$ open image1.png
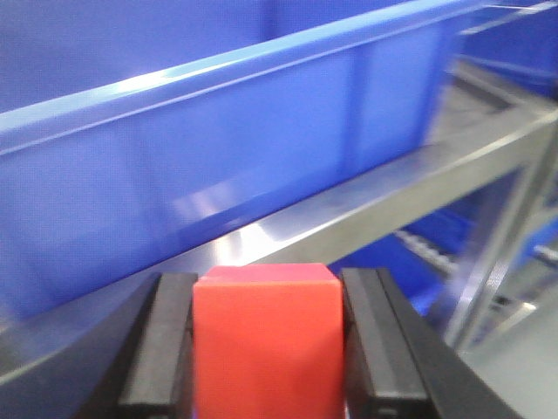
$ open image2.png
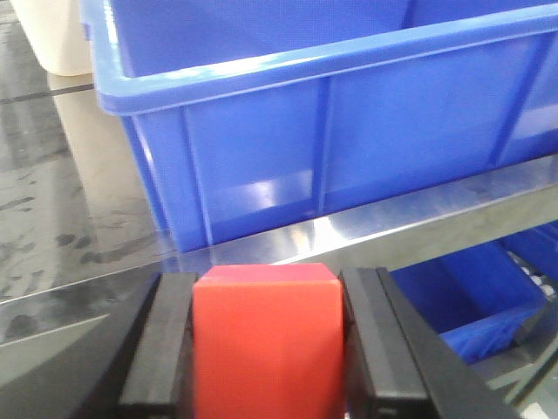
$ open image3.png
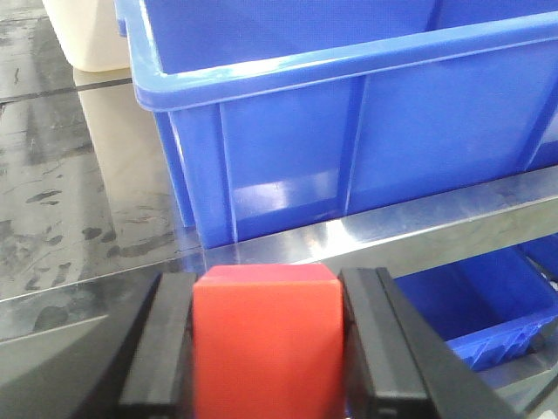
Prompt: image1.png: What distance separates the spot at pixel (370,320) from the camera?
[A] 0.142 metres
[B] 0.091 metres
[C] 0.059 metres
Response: B

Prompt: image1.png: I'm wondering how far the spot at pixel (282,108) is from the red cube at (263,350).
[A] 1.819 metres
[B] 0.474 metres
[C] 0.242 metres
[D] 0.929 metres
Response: C

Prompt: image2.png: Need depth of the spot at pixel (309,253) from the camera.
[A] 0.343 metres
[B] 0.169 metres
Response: A

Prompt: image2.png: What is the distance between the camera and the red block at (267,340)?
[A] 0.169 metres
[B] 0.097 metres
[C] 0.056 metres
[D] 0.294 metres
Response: B

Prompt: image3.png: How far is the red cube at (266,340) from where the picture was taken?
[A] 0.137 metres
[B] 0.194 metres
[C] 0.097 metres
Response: C

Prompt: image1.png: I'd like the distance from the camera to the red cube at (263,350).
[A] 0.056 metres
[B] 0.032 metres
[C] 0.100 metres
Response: C

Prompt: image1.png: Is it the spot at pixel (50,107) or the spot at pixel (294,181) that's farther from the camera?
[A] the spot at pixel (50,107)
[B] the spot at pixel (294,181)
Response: B

